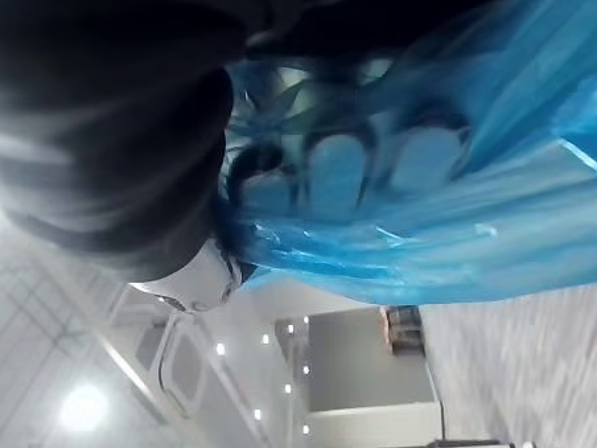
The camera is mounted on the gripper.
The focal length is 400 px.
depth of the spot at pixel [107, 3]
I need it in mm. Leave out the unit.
63
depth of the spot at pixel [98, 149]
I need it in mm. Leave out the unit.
60
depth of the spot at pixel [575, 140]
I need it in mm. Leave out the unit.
149
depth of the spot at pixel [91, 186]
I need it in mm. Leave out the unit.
63
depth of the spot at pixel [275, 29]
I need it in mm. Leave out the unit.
103
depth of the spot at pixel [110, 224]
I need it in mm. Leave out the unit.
69
